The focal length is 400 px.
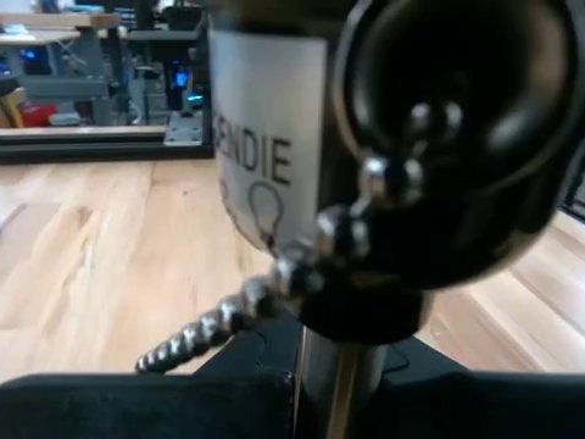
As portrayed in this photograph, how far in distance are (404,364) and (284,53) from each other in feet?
0.15

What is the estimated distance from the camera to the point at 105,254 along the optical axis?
0.985ft

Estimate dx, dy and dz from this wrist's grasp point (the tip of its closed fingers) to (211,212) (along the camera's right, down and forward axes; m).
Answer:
(-0.082, -0.026, 0.260)

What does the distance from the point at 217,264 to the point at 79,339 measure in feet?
0.35

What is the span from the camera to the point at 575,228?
382 millimetres

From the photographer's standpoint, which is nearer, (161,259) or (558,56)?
(558,56)

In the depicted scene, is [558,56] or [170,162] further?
[170,162]

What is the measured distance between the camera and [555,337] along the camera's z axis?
0.25 metres

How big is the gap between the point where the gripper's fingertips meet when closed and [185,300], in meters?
0.17

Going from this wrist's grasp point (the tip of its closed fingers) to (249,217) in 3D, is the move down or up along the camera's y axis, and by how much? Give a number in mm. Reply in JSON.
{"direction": "up", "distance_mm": 20}

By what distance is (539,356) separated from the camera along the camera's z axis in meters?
0.24

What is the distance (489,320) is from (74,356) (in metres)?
0.26

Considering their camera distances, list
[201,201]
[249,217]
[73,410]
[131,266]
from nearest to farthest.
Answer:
1. [73,410]
2. [249,217]
3. [131,266]
4. [201,201]

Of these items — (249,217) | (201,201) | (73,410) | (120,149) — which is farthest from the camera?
(120,149)

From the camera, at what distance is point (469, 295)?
28.5 cm

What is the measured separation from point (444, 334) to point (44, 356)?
0.24m

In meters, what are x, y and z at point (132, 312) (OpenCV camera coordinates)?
(-0.103, 0.060, 0.247)

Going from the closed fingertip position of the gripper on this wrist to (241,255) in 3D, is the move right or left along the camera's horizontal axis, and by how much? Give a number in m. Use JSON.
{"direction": "left", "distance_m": 0.046}

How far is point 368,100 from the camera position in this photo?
0.145 ft

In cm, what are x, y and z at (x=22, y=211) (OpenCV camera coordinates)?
(-24.8, -0.7, 35.0)

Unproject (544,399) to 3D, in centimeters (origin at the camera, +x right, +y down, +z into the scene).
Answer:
(2.2, 1.6, 3.6)

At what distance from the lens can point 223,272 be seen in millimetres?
291

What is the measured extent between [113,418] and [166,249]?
0.29 metres

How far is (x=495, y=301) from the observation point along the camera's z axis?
0.28 meters

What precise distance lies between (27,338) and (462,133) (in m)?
0.26

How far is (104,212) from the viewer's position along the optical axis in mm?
357
